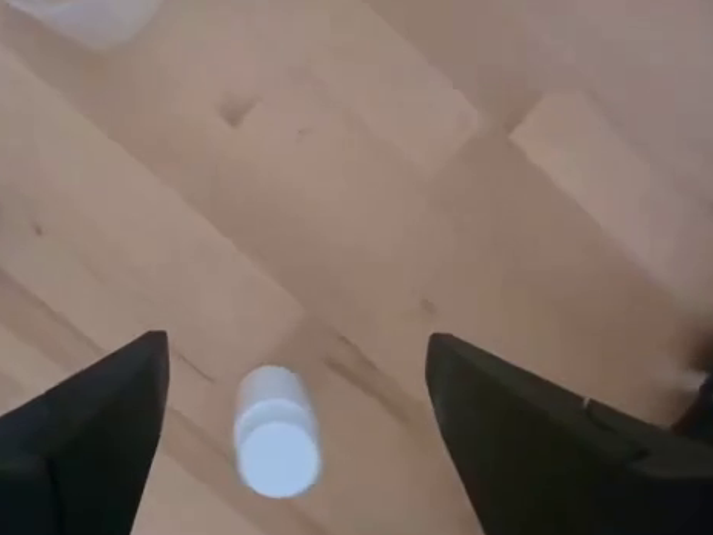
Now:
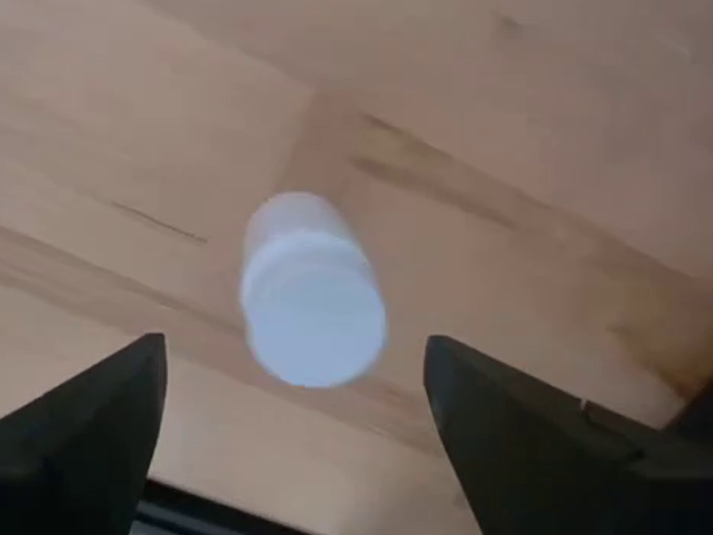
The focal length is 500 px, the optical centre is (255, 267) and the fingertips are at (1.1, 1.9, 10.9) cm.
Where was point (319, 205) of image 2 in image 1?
[294, 380]
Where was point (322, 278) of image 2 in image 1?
[292, 431]
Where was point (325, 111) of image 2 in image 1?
[311, 323]
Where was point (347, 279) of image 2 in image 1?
[299, 437]
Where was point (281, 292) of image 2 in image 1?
[261, 439]
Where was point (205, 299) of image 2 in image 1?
[210, 430]
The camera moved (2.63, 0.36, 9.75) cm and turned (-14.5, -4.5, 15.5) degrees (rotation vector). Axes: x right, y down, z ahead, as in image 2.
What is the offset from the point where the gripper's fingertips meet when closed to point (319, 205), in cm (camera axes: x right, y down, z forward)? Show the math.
Same point in image 1: (294, 380)
Lens distortion: small
Without the rotation = (294, 380) rotated by (14.5, 4.5, -15.5) degrees = (344, 234)
Disparity in y = 234 - 205 = 29 px
Pixels from centre = 234 - 267 = -33 px
Depth = (focal length · move down - pixels from centre · move ahead) / disparity = (500 · 0.36 - (-33) · 9.75) / 29 = (180 - (-321.75)) / 29 = 501.75 / 29 = 17.3 cm
Right of the camera = (x - centre x) · depth / focal length = (319 - 255) · 17.3 / 500 = 2.2 cm
Down from the camera = (y - centre y) · depth / focal length = (205 - 267) · 17.3 / 500 = -2.1 cm
From the fingertips = (right, down, depth) - fingertips = (2.2, -2.1, 17.3) - (1.1, 1.9, 10.9) = (1.1, -4.0, 6.4) cm
Would closing now pinch that exact spot? no
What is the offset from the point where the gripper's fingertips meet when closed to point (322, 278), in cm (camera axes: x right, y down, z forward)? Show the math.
Same point in image 1: (292, 431)
Lens distortion: small
Without the rotation = (292, 431) rotated by (14.5, 4.5, -15.5) degrees = (353, 281)
Disparity in x = 353 - 322 = 31 px
Pixels from centre = 353 - 255 = 98 px
Depth = (focal length · move right - pixels from centre · move ahead) / disparity = (500 · 2.63 - 98 · 9.75) / 31 = (1315 - 955.5) / 31 = 359.5 / 31 = 11.6 cm
Right of the camera = (x - centre x) · depth / focal length = (322 - 255) · 11.6 / 500 = 1.6 cm
Down from the camera = (y - centre y) · depth / focal length = (278 - 267) · 11.6 / 500 = 0.3 cm
From the fingertips = (right, down, depth) - fingertips = (1.6, 0.3, 11.6) - (1.1, 1.9, 10.9) = (0.5, -1.6, 0.7) cm
Would closing now pinch that exact spot? maybe
